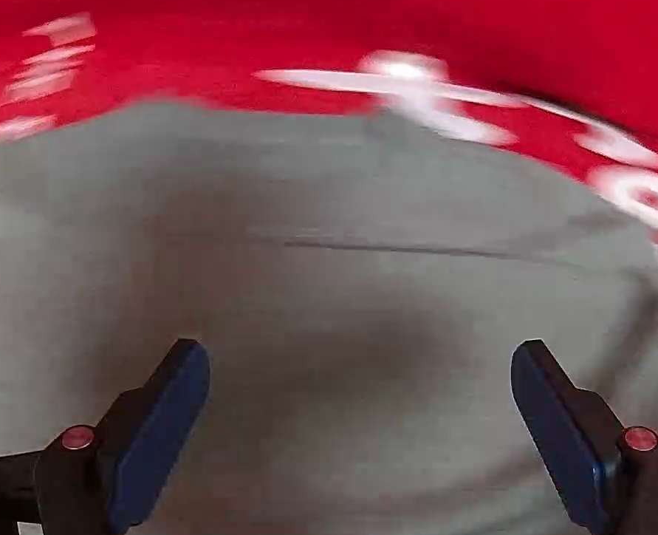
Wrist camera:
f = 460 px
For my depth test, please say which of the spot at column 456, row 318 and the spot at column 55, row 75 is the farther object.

spot at column 55, row 75

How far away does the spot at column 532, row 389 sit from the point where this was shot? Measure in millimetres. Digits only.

100

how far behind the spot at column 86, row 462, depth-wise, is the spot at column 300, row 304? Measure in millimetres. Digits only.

122

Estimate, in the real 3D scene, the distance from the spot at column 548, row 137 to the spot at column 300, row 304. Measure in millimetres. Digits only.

233

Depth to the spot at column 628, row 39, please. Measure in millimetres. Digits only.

241

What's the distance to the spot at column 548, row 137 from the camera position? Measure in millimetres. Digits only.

300

